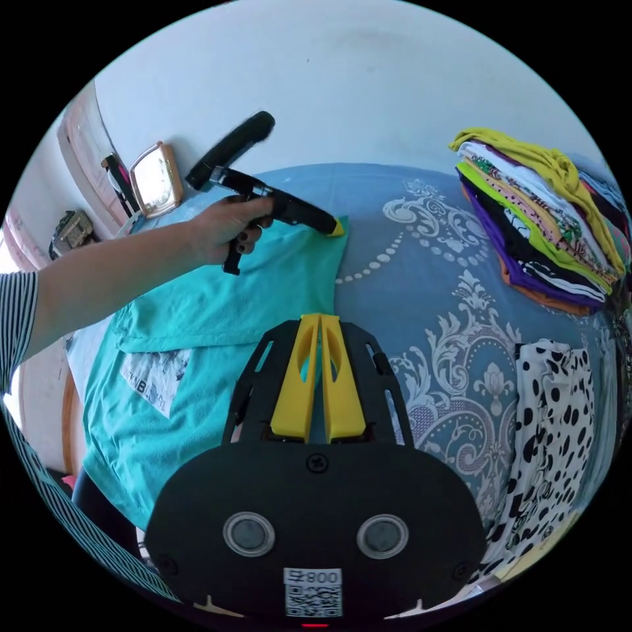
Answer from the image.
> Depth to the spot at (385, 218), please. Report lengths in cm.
Approximately 37.8 centimeters
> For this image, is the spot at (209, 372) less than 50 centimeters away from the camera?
Yes
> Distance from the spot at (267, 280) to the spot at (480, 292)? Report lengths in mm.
Approximately 393 millimeters
